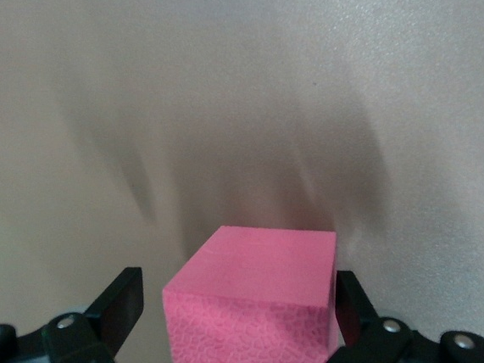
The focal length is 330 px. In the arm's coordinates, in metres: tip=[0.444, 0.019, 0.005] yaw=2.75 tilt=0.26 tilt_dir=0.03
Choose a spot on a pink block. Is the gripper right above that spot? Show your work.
Pink block: pixel (251, 298)
Where the gripper would land: (239, 287)
Offset right in the image: about 0.018 m
Offset up in the image: about 0.024 m, after correcting for the viewing angle (in raw pixels, the point is below the landing spot)
Image right, in the arm's axes = (cos(yaw), sin(yaw)) = (cos(2.75), sin(2.75)) = (-0.924, 0.382)
Image up, in the arm's axes = (-sin(yaw), cos(yaw)) = (-0.382, -0.924)
Move = offset right * image right + offset up * image up = 0.018 * (-0.924, 0.382) + 0.024 * (-0.382, -0.924) = (-0.026, -0.015) m
Goal = tip + move = (0.444, 0.019) + (-0.026, -0.015) = (0.418, 0.004) m
Distance to move = sqrt((-0.026)^2 + (-0.015)^2) = 0.030 m
Lined up (within 0.02 m)? 0.030 >= 0.02, so no
